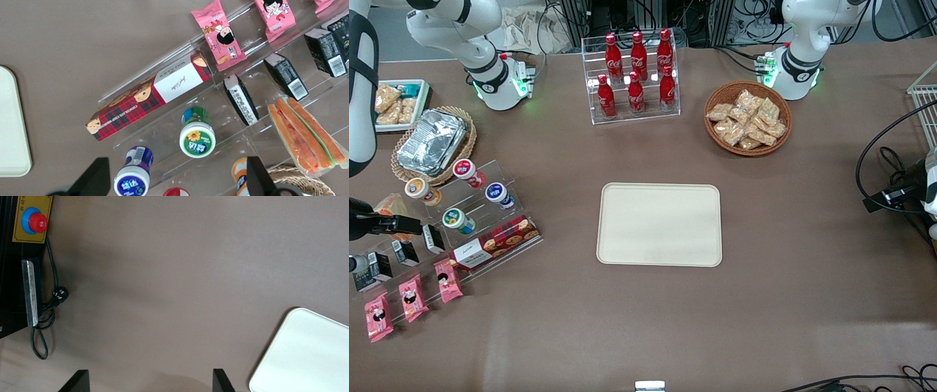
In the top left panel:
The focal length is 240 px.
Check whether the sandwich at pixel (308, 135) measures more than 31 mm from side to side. yes
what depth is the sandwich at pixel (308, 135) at 304 mm
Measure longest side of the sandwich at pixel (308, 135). 120 mm
